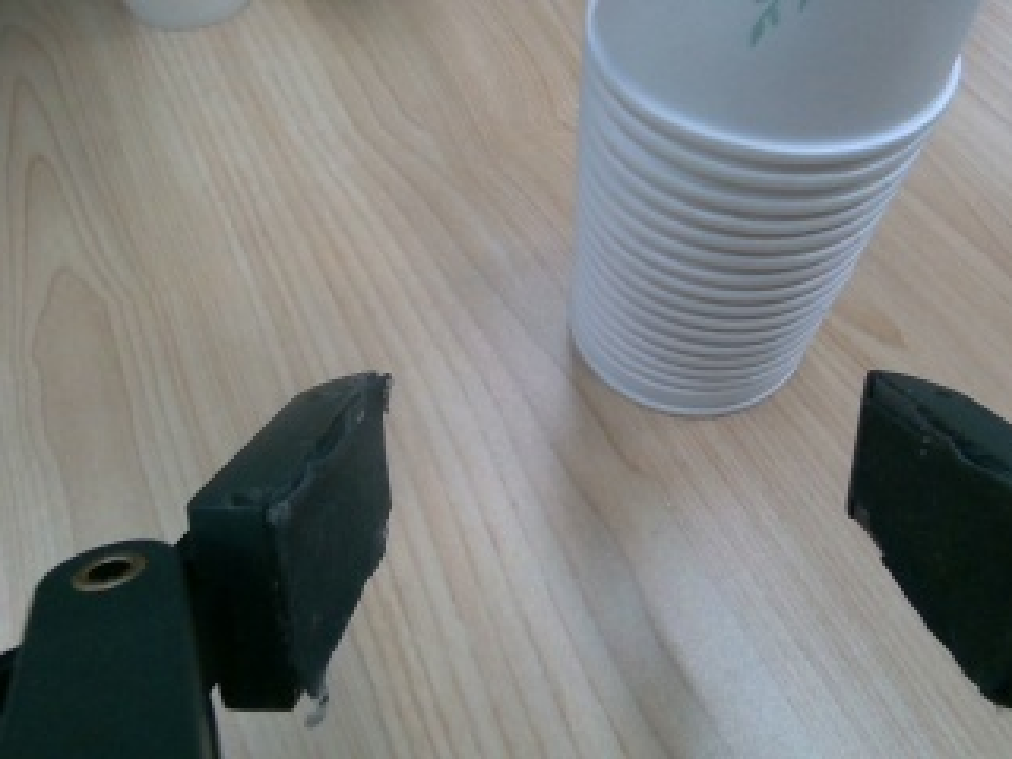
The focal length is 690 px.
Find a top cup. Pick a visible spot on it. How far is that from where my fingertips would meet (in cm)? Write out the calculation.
Where the fingertips would meet: pixel (618, 418), depth ≈ 11.2 cm
Top cup: pixel (776, 74), depth ≈ 10.6 cm
Ahead = object depth − fingertip depth = 10.6 − 11.2 = -0.6 cm
Right of the fingertips ≈ 2.4 cm
Down from the fingertips ≈ -5.4 cm
Distance = √(ahead² + right² + down²) = √((-0.6)² + 2.4² + (-5.4)²) = 5.9 cm
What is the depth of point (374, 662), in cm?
16.1
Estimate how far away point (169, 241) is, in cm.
22.6
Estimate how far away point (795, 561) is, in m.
0.17
